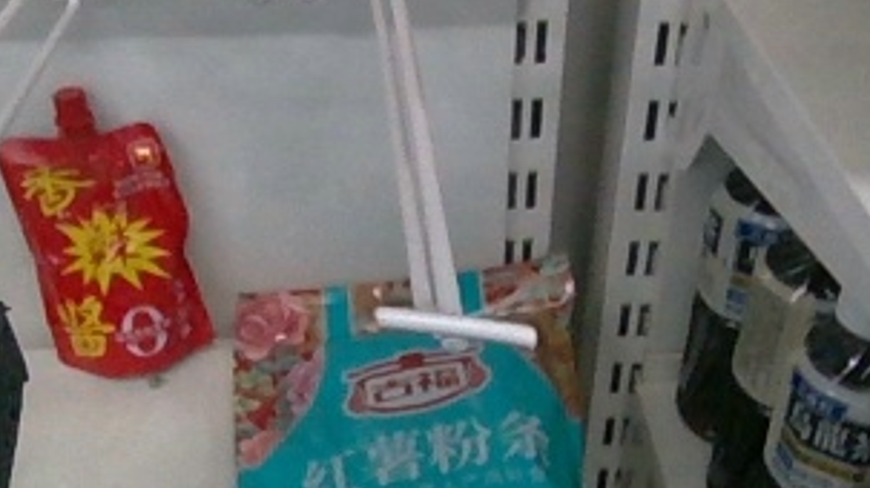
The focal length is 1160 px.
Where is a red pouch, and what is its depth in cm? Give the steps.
Location: (99, 202)
Edge pixels: (33, 254), (186, 206)
Size in the image = √((186 - 33)² + (254 - 206)²) = 160 px
Real size ≈ 9.0 cm
Distance from the camera = focal length × real size / size in the image = 1160 × 9.0 / 160 = 65.2 cm
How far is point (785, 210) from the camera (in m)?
0.483
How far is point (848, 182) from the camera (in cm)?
41.4
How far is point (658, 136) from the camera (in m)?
0.659
